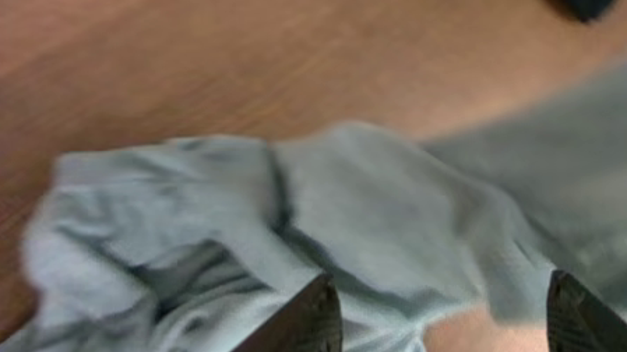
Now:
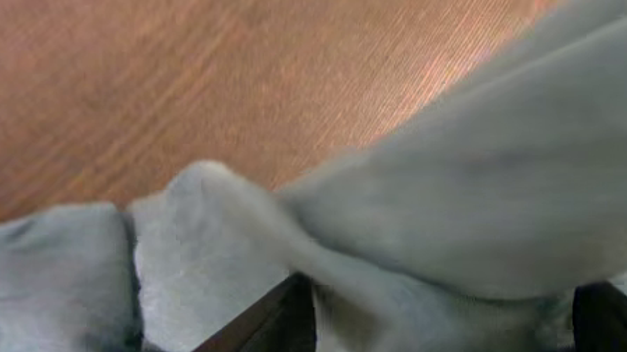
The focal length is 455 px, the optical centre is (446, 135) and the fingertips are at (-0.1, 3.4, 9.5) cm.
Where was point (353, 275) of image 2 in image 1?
[467, 178]
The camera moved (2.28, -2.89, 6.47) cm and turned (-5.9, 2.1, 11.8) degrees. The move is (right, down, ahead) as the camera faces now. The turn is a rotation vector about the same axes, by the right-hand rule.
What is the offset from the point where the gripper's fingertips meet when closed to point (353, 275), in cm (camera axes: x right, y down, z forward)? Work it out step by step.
Same point in image 1: (467, 178)
Lens distortion: small
Without the rotation = (467, 178) rotated by (5.9, -2.1, -11.8) degrees = (454, 128)
Parallax in y = 128 − 275 = -147 px
Pixels from centre = 128 − 135 = -7 px
Depth = (focal length × move down − pixels from centre × move ahead) / parallax = (455 × (-2.89) − (-7) × 6.47) / (-147) = (-1314.95 − (-45.29)) / (-147) = -1269.66 / (-147) = 8.6 cm
Right of the camera = (x − centre x) × depth / focal length = (353 − 446) × 8.6 / 455 = -1.8 cm
Down from the camera = (y − centre y) × depth / focal length = (275 − 135) × 8.6 / 455 = 2.6 cm
From the fingertips = (right, down, depth) − fingertips = (-1.8, 2.6, 8.6) − (-0.1, 3.4, 9.5) = (-1.7, -0.8, -0.9) cm
Between the fingers? maybe
